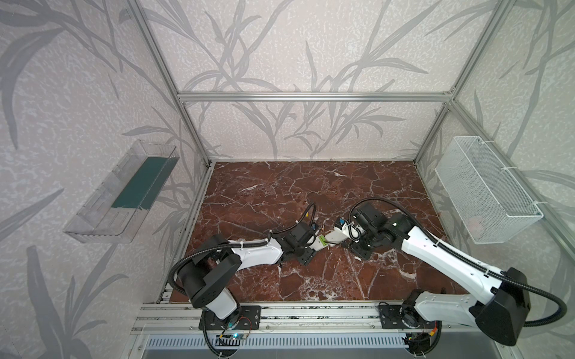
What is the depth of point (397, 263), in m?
0.884
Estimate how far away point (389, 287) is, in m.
0.826
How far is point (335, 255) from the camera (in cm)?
90.6
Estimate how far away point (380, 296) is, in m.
0.807
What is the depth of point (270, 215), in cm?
103.0
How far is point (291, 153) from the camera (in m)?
1.258
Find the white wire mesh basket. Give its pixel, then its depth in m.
(490, 203), 0.651 m
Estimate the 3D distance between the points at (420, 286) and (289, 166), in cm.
80.9
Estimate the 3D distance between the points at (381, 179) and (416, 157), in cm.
28.6
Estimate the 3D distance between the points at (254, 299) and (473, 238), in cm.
78.4
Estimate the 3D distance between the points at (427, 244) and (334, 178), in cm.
70.6
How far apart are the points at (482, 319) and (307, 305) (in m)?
0.521
